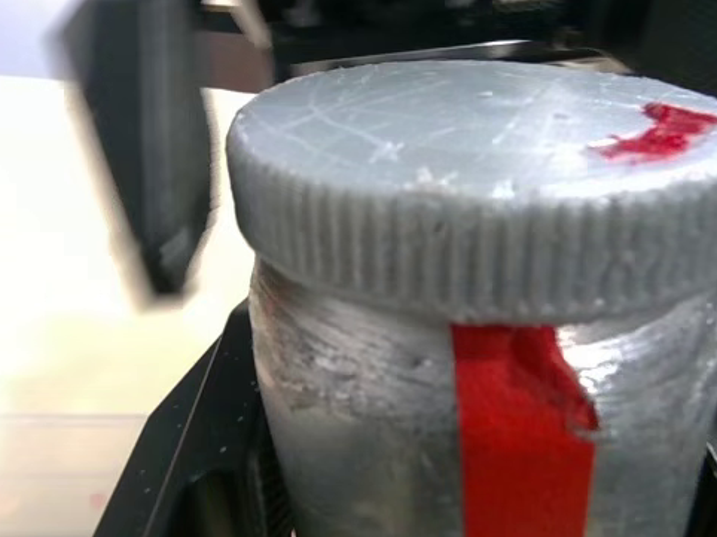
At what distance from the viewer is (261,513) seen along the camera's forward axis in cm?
6.4

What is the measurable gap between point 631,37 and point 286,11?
5.8 cm

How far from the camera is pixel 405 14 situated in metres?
0.102

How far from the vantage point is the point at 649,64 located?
0.091 meters

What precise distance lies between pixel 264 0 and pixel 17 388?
24.4cm

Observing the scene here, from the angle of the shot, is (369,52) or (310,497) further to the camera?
(369,52)

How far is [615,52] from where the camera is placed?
9.7 cm

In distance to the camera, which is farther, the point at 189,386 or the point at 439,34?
the point at 439,34

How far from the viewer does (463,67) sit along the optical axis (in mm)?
79

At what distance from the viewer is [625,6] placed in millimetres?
92

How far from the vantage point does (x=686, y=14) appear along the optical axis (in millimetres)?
81

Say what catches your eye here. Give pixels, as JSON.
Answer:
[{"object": "grey ribbed lid", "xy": [500, 189]}]

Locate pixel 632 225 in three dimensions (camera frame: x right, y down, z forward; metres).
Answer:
(0.024, -0.004, 0.051)

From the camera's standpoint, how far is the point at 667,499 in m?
0.056

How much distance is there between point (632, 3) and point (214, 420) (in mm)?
87

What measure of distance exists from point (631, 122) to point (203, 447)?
55 mm

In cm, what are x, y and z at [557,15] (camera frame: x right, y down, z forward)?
(3.5, -4.4, 10.0)
